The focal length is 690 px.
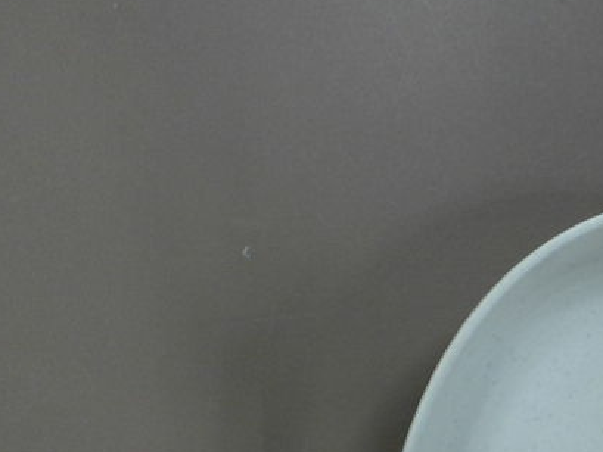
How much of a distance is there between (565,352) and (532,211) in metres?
0.044

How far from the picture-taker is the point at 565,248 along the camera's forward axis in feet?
0.625

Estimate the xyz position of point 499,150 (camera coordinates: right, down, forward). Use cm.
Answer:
(6.2, -2.4, 21.1)

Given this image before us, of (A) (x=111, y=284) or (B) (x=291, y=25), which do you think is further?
(B) (x=291, y=25)

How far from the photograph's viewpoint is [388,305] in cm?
19.6

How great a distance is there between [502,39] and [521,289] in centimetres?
8.4

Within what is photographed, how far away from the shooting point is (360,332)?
7.63 inches

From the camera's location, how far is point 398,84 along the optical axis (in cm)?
20.8

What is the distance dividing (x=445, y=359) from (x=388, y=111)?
76 mm

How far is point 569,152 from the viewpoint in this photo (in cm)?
21.6

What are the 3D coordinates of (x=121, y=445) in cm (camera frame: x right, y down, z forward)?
(-4.5, 5.5, 17.8)

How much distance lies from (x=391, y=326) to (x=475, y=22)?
102mm

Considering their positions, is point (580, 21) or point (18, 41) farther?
point (580, 21)

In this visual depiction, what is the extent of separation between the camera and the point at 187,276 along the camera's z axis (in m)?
0.188

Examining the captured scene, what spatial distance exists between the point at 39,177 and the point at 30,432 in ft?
0.210

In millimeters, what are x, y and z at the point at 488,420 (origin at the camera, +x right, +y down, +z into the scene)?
(52, 54, 188)

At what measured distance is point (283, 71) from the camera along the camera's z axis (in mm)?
202

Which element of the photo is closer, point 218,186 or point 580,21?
point 218,186

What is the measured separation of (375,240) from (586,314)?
0.067 meters

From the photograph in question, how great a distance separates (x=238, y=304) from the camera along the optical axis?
18.9 cm

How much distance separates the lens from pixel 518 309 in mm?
190
